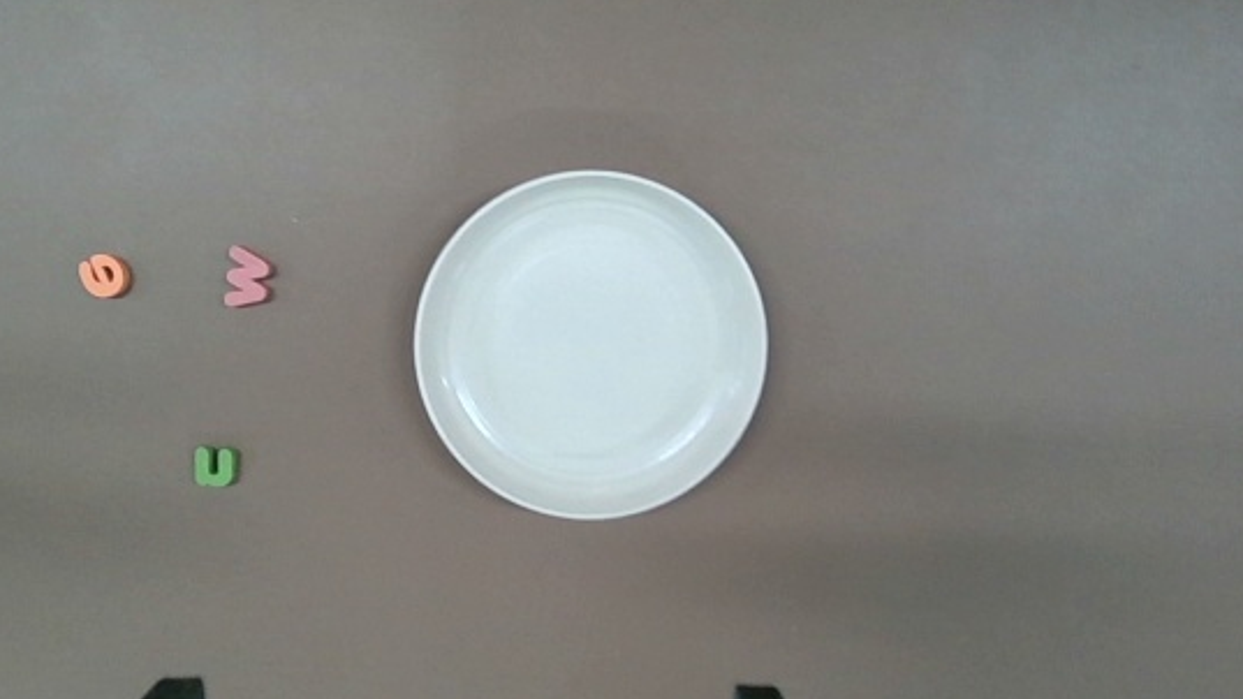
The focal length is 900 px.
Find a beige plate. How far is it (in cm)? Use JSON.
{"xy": [591, 346], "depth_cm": 52.3}
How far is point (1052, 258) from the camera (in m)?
0.510
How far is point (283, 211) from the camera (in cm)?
52.2
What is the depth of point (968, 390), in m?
0.525
